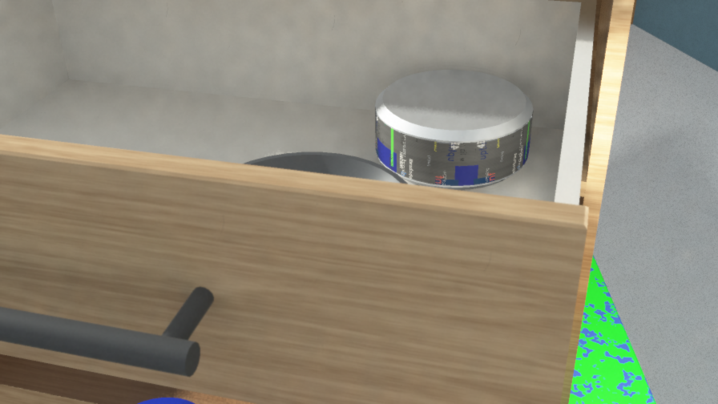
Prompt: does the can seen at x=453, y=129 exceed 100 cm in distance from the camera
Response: no

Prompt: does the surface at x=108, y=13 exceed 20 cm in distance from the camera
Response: yes

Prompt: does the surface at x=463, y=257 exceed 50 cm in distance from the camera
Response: no

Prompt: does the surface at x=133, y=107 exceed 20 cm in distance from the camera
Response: yes

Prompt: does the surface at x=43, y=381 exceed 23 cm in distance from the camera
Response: yes

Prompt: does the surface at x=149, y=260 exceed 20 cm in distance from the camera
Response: yes

